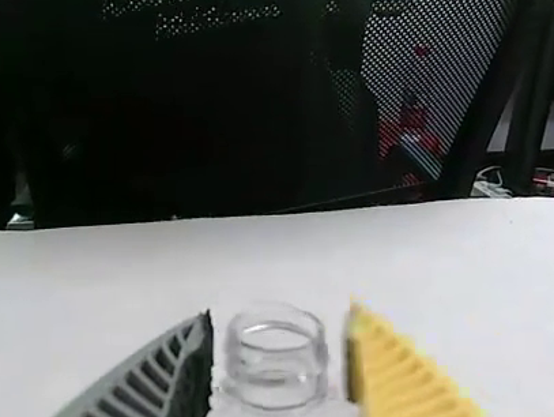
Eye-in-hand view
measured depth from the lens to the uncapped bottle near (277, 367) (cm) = 29.6
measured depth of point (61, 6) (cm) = 44.2
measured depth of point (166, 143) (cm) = 53.1
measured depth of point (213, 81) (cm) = 49.5
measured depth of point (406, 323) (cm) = 34.0
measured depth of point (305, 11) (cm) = 46.2
